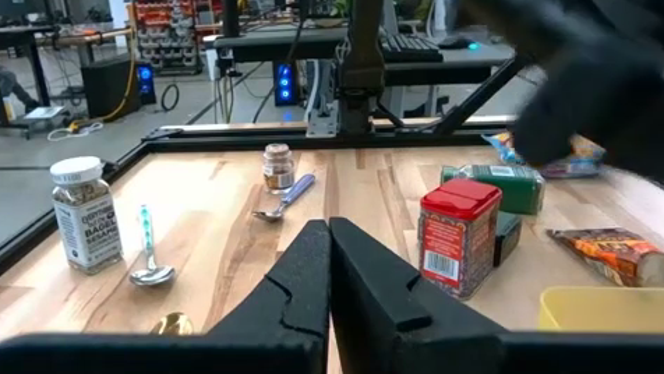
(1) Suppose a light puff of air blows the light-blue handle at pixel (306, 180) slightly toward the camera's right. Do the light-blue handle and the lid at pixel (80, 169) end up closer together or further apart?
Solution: Further apart
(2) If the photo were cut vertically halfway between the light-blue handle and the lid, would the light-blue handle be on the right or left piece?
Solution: Right
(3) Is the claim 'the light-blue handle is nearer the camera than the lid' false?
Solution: Yes
